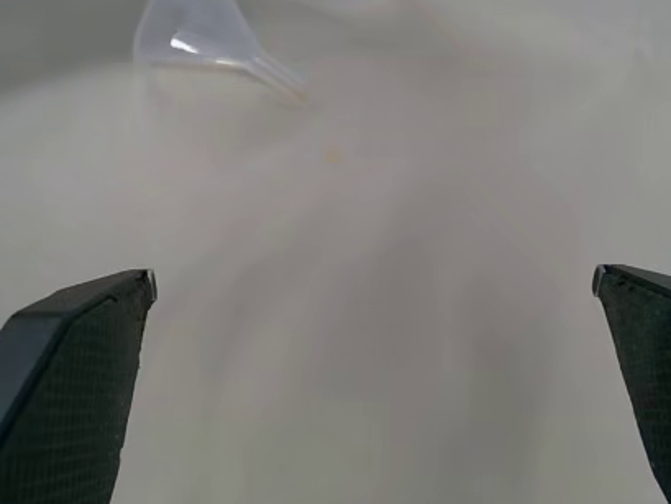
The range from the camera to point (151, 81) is 0.317 m.
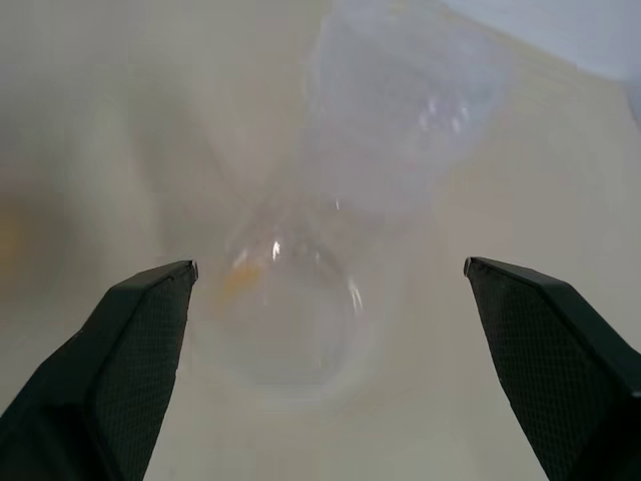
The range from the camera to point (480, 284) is 0.096 m.
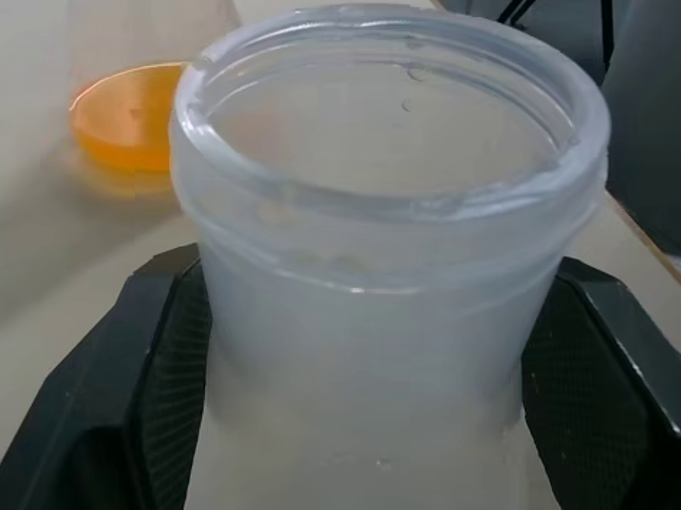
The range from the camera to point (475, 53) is 0.084 m.
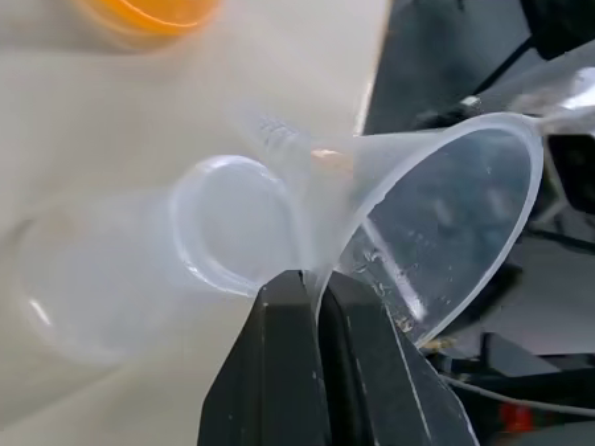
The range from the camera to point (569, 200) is 0.252 m.
